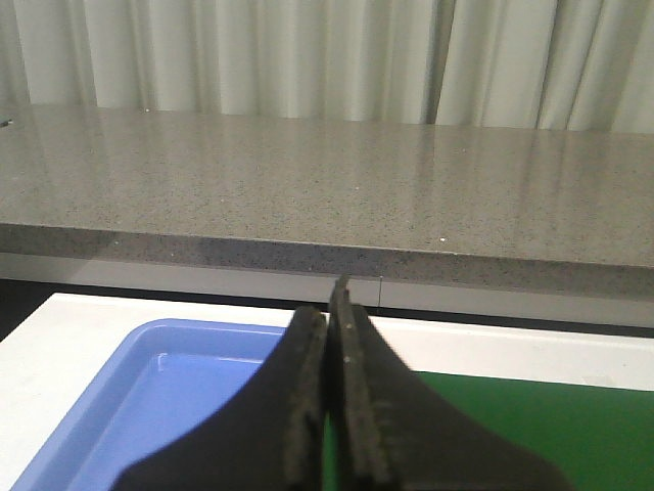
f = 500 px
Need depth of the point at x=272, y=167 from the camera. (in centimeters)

84.0cm

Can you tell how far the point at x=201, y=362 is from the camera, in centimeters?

53.7cm

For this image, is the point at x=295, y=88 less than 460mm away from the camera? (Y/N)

N

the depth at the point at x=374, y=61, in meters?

1.093m

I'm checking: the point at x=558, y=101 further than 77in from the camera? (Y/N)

N

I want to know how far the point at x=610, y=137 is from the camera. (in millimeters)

1049mm

